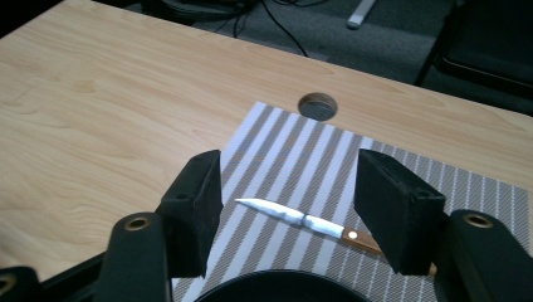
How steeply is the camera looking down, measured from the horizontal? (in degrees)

56

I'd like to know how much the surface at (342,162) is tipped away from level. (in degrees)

1

